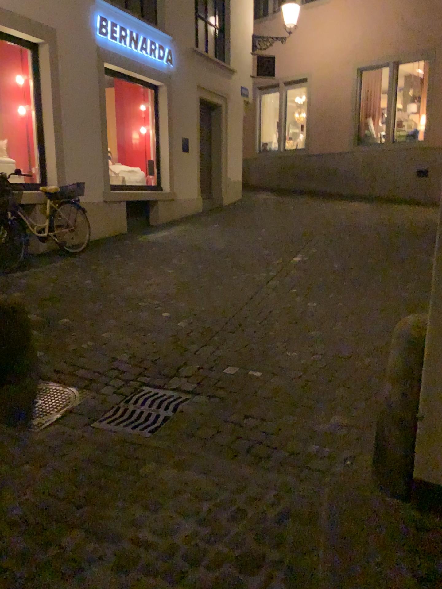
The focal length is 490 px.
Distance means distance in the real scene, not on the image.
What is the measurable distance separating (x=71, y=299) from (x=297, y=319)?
2117 mm

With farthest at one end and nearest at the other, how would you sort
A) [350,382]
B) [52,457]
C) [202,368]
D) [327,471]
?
[202,368]
[350,382]
[52,457]
[327,471]

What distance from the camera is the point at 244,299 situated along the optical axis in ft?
15.2

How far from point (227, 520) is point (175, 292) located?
3153mm

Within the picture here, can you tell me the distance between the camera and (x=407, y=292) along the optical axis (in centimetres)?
443

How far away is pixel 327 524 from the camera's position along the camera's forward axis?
5.78ft

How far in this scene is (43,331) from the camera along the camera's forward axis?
3.88 metres

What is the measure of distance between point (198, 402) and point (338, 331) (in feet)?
4.52

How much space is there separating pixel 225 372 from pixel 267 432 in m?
0.78

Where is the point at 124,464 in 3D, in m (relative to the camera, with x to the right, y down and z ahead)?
(-0.44, 0.81, 2.25)

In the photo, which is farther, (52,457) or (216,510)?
(52,457)

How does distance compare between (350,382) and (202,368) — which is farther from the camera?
(202,368)

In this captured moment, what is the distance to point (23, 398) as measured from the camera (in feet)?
9.71

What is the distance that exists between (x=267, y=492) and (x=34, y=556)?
35.2 inches

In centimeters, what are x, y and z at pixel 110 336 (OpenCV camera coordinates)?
(-85, 37, 381)

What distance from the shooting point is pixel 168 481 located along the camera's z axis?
2109mm

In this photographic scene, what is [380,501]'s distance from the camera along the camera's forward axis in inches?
72.6

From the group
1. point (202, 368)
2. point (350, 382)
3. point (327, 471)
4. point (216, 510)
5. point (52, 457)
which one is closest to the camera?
point (216, 510)

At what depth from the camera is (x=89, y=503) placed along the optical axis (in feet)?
6.52

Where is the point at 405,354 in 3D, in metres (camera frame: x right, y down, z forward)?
(0.69, 0.25, 1.83)

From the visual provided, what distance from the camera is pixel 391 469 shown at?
1.96m

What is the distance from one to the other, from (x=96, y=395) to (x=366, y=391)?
1591 millimetres
